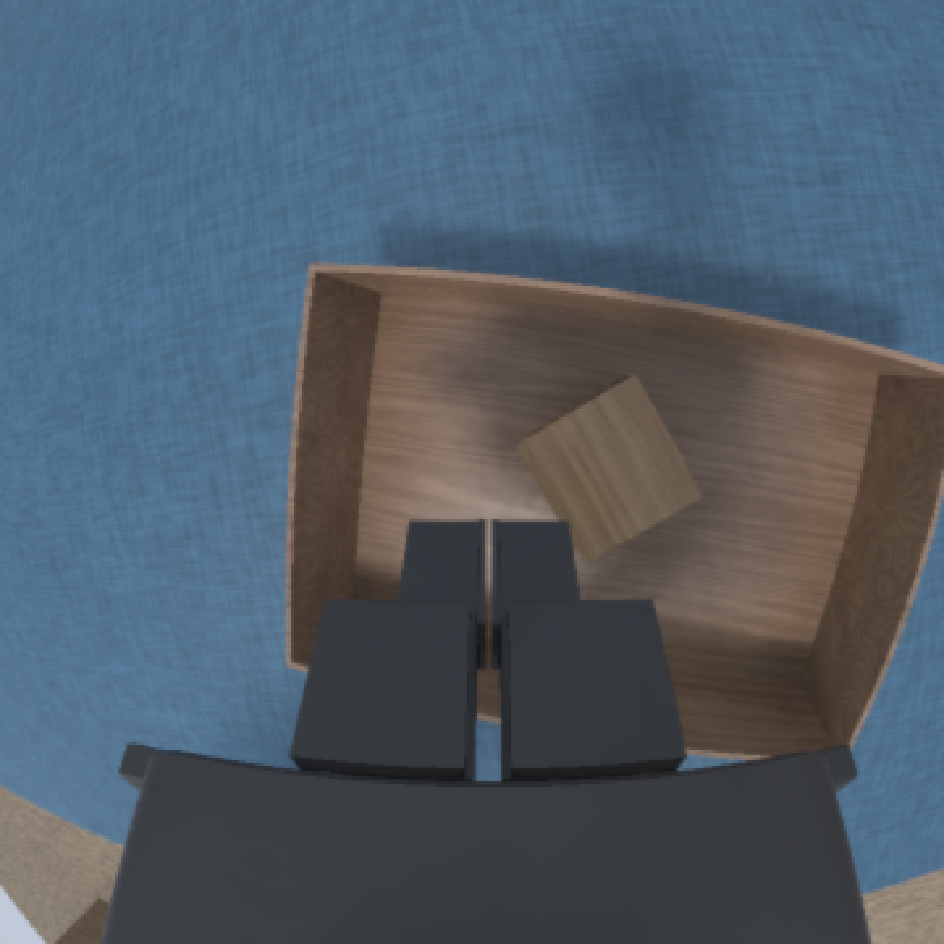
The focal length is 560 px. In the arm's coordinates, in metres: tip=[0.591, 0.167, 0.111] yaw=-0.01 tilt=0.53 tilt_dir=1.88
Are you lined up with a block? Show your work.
Block: pixel (609, 468)
Where the gripper would land: (536, 467)
Offset right in the picture ≈ 0.025 m
Offset up in the picture ≈ 0.007 m
Picture right, in the arm's axes = (cos(yaw), sin(yaw)) = (cos(-0.01), sin(-0.01)) = (1.000, -0.010)
Picture up, in the arm's axes = (-sin(yaw), cos(yaw)) = (0.010, 1.000)
Move = offset right × picture right + offset up × picture up = 0.025 × (1.000, -0.010) + 0.007 × (0.010, 1.000) = (0.025, 0.007) m
Target = tip + move = (0.591, 0.167) + (0.025, 0.007) = (0.616, 0.174) m
Length of the move = √(0.025² + 0.007²) = 0.026 m
Lined up (within 0.02 m)? 0.026 ≥ 0.02, so no
